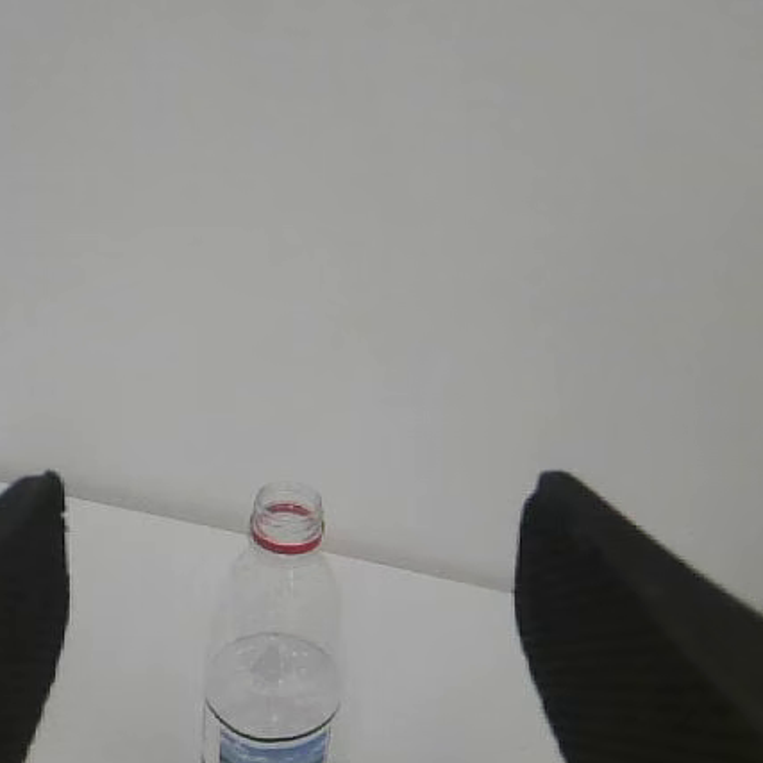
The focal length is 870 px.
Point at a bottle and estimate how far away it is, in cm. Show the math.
Position in the image: (276, 644)
Edge pixels: (212, 632), (337, 636)
Apparent size = sqrt((337 - 212)^2 + (636 - 632)^2) = 125 px
Actual size: about 5.5 cm
Distance from the camera = focal length * actual size / apparent size = 870 * 5.5 / 125 = 38.3 cm
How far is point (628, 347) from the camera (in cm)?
57.1
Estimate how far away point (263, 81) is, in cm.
55.0
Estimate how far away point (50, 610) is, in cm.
10.8
